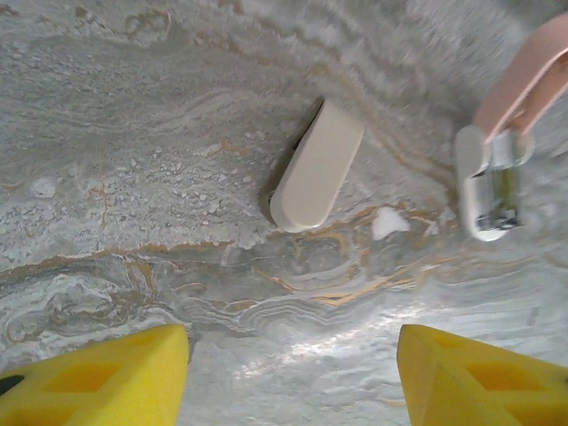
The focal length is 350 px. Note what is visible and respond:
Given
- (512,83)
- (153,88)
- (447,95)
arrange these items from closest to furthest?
(512,83) → (153,88) → (447,95)

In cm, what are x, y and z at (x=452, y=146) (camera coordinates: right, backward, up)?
(9.3, -19.6, 3.8)

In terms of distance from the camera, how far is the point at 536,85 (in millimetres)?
153

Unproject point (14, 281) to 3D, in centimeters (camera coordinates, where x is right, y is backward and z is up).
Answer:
(-13.8, -17.3, -3.4)

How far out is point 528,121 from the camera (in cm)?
16.8

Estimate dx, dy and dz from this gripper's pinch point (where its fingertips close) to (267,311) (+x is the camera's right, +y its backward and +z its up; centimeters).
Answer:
(-1.3, -10.1, -1.9)

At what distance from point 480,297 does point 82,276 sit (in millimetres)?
226

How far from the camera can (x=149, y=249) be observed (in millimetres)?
180

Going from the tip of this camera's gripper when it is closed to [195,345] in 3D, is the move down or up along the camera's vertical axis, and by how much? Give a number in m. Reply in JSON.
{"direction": "down", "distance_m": 0.037}

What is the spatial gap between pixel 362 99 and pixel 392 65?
25 millimetres

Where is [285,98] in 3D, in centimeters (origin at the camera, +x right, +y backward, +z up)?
(-0.2, -18.0, 6.0)

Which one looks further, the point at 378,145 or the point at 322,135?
the point at 378,145

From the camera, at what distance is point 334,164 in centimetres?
15.2

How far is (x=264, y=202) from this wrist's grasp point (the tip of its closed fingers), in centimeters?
10.2

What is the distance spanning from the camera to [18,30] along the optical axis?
6.29 inches

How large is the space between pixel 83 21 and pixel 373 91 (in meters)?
0.146

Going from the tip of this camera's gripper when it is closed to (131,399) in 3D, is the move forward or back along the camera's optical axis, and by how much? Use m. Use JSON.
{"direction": "back", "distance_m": 0.030}

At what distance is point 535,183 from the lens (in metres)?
0.207

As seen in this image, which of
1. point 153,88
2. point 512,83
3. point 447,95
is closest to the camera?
point 512,83

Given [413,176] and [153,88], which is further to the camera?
[413,176]

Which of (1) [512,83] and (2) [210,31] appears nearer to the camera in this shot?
(1) [512,83]

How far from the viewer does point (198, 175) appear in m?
0.179

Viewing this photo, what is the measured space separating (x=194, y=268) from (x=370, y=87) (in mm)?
135

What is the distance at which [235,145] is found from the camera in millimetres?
180

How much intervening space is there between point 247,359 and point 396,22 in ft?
0.659

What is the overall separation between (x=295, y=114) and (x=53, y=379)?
0.499 ft

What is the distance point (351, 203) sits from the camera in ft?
0.631
